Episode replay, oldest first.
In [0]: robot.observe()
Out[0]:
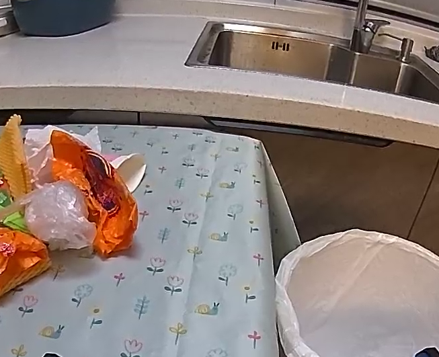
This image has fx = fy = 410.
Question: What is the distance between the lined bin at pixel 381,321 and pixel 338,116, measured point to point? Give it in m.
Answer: It comes to 0.307 metres.

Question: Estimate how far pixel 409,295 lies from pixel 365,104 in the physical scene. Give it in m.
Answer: ~0.303 metres

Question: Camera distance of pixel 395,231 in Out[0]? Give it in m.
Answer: Its depth is about 0.739 metres.

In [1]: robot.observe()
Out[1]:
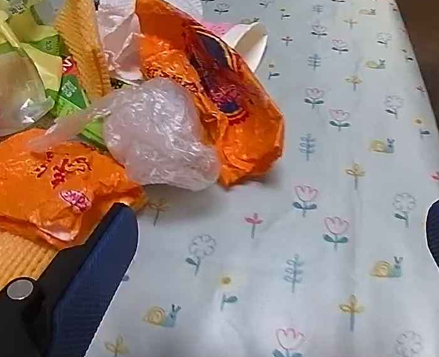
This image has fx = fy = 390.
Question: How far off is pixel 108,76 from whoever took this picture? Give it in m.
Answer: Roughly 0.258 metres.

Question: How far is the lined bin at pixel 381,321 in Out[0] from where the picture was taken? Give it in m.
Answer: Approximately 0.513 metres.

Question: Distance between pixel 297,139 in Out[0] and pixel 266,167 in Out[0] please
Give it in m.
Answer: My estimate is 0.086 metres.

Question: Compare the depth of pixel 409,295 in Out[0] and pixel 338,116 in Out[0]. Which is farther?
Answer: Looks like pixel 338,116 in Out[0].

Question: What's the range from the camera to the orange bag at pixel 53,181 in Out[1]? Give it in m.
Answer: 0.223 metres or so.

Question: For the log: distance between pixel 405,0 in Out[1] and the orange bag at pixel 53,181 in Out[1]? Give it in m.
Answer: approx 0.446 metres

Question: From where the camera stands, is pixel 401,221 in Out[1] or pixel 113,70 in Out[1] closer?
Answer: Pixel 401,221 in Out[1] is in front.

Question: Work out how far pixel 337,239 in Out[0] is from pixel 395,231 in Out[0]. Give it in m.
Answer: approx 0.333 metres

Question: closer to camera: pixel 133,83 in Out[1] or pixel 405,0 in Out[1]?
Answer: Pixel 133,83 in Out[1].

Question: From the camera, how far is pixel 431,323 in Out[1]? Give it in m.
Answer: It's 0.195 metres away.

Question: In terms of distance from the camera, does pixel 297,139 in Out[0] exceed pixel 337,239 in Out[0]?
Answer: yes

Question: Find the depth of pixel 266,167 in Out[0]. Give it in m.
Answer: It's 0.605 metres away.

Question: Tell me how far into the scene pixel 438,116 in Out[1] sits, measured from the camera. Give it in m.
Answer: 0.572 metres from the camera.

